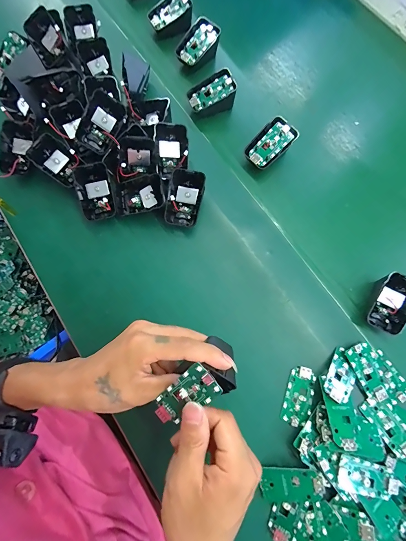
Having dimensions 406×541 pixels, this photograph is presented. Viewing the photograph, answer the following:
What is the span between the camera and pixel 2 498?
0.934ft

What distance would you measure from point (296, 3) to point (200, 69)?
0.398 m

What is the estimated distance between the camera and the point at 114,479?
1.167 feet

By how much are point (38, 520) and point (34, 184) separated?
0.399 metres

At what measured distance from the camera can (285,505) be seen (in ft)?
0.947

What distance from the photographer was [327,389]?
0.987 ft

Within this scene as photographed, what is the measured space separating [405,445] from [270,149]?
0.386 metres

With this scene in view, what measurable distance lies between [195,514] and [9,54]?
1.950ft

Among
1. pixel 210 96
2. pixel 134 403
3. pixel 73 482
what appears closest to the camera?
pixel 134 403

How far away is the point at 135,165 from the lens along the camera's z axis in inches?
14.41

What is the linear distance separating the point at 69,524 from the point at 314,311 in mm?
375

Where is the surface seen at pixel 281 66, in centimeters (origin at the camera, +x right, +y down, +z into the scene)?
(12.9, -33.7, 45.4)

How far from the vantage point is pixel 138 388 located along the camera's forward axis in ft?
0.781

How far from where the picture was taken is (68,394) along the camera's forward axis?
0.793 feet

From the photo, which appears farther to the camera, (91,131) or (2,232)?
(2,232)

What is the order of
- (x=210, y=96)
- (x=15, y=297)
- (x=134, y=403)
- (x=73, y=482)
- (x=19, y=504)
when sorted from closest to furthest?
(x=134, y=403) → (x=19, y=504) → (x=73, y=482) → (x=210, y=96) → (x=15, y=297)

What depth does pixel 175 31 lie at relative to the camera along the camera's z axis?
459mm

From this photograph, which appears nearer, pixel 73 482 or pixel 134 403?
pixel 134 403

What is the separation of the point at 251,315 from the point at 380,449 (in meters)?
0.188

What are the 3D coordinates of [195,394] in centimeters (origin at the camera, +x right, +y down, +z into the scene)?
(-0.6, 10.5, 23.2)

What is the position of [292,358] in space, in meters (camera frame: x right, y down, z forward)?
(0.106, 0.104, 0.327)

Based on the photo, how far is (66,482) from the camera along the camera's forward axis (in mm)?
331

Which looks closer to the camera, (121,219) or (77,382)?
(77,382)
